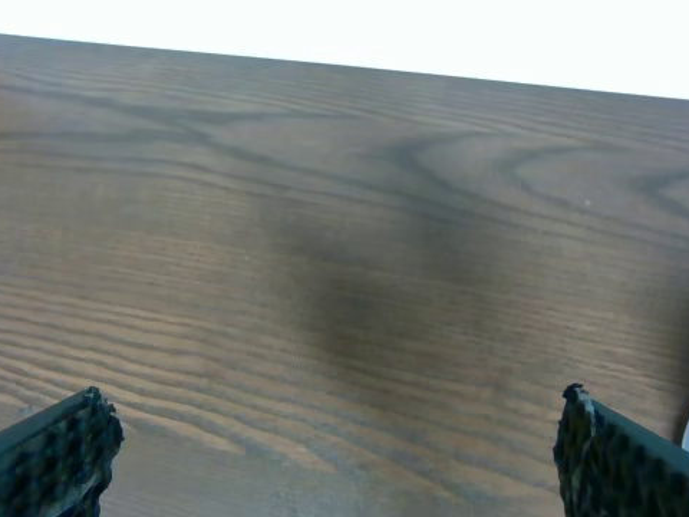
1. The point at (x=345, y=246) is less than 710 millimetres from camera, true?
yes
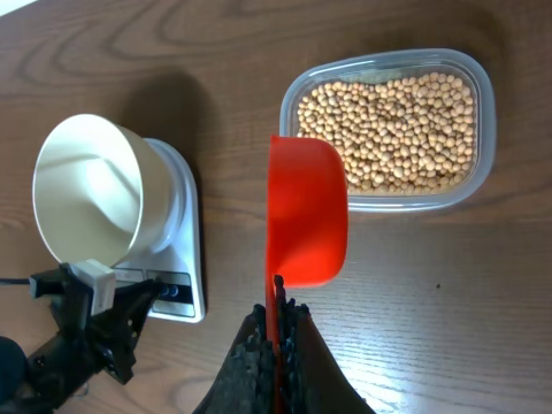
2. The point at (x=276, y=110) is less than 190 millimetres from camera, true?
no
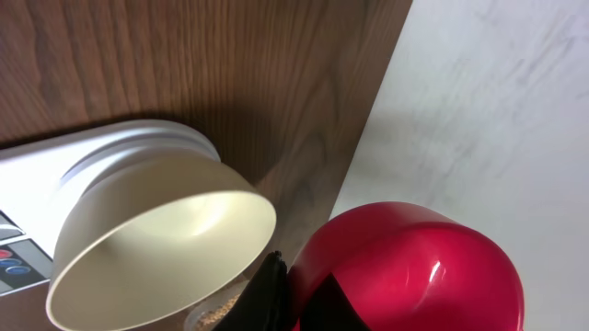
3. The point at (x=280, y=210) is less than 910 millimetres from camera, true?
yes
